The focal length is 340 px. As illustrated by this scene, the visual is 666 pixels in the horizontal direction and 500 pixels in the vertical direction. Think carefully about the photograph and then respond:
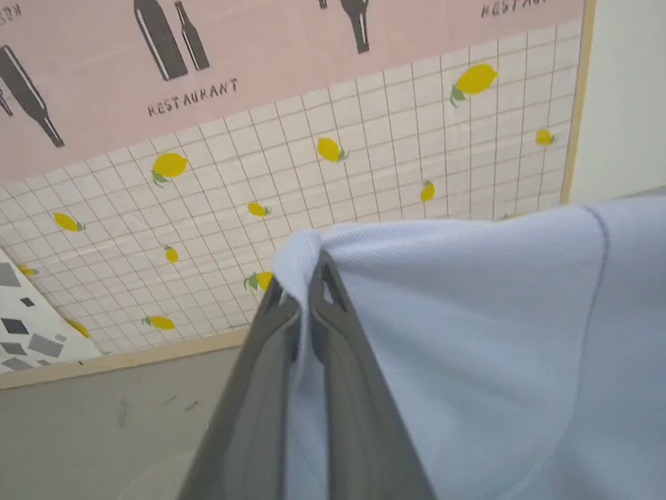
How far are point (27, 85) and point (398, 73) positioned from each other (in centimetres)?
65.1

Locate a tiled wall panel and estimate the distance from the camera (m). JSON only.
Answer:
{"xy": [266, 181], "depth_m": 0.678}

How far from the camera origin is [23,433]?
0.85 meters

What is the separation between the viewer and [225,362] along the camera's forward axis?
0.93 metres

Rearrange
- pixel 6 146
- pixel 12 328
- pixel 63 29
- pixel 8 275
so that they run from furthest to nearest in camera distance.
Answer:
1. pixel 12 328
2. pixel 8 275
3. pixel 6 146
4. pixel 63 29

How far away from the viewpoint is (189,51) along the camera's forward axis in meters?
0.52

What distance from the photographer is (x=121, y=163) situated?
2.004ft

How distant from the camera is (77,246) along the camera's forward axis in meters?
0.70

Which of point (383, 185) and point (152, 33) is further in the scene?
point (383, 185)

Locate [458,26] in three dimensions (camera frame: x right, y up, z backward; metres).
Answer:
(0.208, 0.371, -0.566)

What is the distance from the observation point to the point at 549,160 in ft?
2.40

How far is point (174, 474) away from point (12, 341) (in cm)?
86.3

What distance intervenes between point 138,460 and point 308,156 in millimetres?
808

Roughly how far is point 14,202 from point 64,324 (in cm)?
37.7

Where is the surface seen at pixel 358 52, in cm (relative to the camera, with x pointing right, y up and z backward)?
(4.2, 33.5, -56.6)

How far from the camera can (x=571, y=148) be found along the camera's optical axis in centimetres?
71.8

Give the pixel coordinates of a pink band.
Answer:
(127, 69)

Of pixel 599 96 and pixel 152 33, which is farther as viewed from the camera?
pixel 599 96

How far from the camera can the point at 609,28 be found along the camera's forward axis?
0.76m
